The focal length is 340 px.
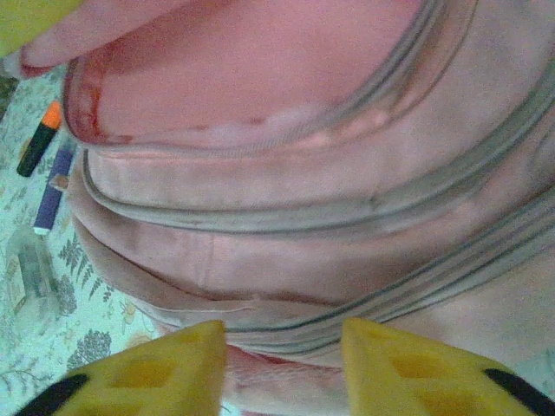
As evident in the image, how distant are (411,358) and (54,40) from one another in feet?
0.503

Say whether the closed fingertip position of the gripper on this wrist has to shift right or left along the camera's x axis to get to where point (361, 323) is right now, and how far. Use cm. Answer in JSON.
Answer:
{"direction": "right", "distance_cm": 1.9}

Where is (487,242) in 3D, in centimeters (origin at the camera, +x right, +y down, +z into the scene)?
(6.8, 1.1, 11.0)

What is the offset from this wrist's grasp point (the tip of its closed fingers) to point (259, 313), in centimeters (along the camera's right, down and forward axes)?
(-0.9, 0.4, 3.2)

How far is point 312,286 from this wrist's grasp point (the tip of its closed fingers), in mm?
41

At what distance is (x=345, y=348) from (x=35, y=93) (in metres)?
0.623

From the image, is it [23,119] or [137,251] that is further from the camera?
[23,119]

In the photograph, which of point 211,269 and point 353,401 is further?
point 211,269

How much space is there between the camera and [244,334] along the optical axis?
0.125 meters

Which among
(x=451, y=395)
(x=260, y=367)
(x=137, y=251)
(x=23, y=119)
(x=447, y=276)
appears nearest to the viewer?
(x=451, y=395)

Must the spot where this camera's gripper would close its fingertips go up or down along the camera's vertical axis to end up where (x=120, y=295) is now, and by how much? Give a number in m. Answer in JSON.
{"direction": "down", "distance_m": 0.038}

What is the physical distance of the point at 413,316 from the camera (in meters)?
0.116

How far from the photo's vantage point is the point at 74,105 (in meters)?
0.190

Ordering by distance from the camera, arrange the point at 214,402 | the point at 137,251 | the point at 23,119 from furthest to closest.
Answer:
the point at 23,119
the point at 137,251
the point at 214,402

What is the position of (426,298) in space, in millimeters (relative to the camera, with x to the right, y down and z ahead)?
(50, 31, 114)

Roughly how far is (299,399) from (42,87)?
589 millimetres

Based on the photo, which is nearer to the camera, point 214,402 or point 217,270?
point 214,402

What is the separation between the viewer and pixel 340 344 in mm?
119

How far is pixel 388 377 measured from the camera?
6.1cm

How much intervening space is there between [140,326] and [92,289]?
0.077 m

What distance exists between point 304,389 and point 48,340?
0.292 m

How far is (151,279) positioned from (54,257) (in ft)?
0.845

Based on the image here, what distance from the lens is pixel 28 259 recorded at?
0.341m

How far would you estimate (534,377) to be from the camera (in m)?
0.138

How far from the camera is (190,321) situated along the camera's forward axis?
0.136m

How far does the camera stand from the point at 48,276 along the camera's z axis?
33.1cm

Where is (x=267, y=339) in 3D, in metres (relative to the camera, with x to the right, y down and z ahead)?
(-0.005, 0.047, 0.122)
